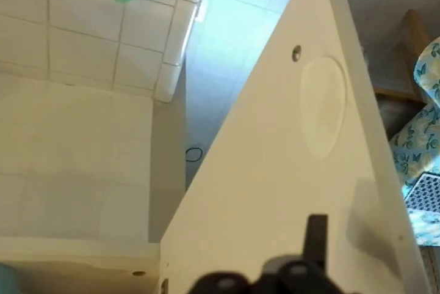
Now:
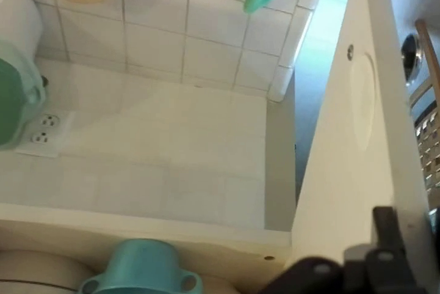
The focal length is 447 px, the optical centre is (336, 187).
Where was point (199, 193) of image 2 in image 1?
[70, 204]
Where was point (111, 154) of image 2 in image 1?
out of view
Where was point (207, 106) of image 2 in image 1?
[81, 106]
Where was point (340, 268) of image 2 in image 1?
on the gripper
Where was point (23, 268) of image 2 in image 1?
out of view
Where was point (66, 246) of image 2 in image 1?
out of view
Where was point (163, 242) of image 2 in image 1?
out of view
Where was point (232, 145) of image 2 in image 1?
[111, 150]
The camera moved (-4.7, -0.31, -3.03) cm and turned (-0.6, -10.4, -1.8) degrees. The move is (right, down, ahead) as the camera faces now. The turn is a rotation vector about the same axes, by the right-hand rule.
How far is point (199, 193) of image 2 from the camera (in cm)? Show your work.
Match in image 1: (70, 204)
Lens distortion: small
Without the rotation = (70, 204) rotated by (0.6, 10.4, 1.8) degrees = (170, 192)
Shift in x = 170 - 199 = -29 px
Pixels from centre = 170 - 336 = -166 px
Depth = (focal length * move right - pixels from centre * move ahead) / shift = (447 * (-4.7) - (-166) * (-3.03)) / (-29) = (-2100.9 - 502.98) / (-29) = -2603.88 / (-29) = 89.8 cm
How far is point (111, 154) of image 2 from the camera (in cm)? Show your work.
Match in image 1: out of view, so can't triangulate
Estimated depth ≈ 86.9 cm
